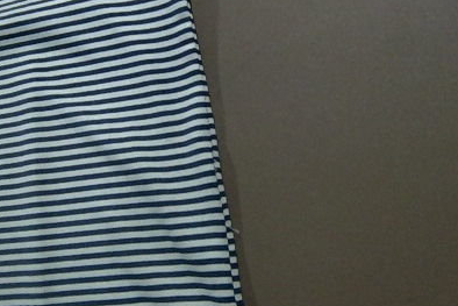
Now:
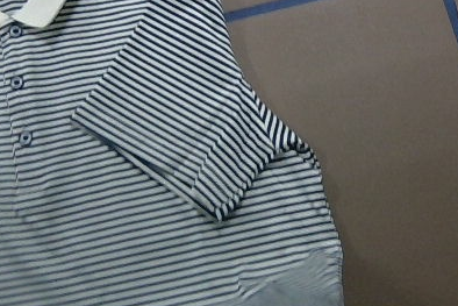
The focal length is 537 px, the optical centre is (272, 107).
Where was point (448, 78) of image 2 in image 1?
out of view
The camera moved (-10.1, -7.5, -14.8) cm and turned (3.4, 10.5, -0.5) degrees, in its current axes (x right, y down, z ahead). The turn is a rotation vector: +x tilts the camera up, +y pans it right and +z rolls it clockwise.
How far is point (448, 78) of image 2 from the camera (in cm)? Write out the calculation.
Same point in image 1: out of view, so can't triangulate
Depth by eye ≈ 45.7 cm
